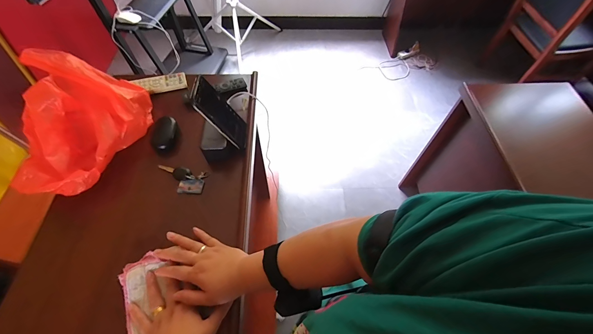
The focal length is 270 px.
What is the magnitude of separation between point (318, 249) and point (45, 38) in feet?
6.250

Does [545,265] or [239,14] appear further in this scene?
[239,14]

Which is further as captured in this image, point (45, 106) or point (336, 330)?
point (45, 106)

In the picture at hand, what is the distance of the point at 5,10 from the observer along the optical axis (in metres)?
1.257

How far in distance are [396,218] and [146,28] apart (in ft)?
5.287

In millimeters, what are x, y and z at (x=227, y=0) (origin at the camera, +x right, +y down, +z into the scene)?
(-468, -1130, 1814)

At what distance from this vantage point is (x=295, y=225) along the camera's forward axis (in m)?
1.439

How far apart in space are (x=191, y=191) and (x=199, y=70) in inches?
64.74

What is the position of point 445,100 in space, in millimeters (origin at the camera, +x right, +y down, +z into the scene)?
(1051, -469, 1885)

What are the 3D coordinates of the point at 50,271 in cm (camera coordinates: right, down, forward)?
(-41.2, 17.5, 44.7)

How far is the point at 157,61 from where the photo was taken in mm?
1509

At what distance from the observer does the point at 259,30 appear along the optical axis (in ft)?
7.221

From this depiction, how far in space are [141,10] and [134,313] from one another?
5.203ft

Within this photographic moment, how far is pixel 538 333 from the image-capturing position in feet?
0.478

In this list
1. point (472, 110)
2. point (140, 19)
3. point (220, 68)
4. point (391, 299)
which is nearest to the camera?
point (391, 299)

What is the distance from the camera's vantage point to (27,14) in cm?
131.5

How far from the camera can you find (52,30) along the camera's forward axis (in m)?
1.412

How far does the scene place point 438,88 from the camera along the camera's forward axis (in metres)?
2.001

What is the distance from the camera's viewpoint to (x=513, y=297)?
0.162m

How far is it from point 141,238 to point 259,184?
71.3 centimetres

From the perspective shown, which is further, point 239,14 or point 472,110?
point 239,14

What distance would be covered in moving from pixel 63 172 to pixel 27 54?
26.5 centimetres

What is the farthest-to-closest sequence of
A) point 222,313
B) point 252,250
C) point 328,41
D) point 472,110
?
point 328,41, point 252,250, point 472,110, point 222,313
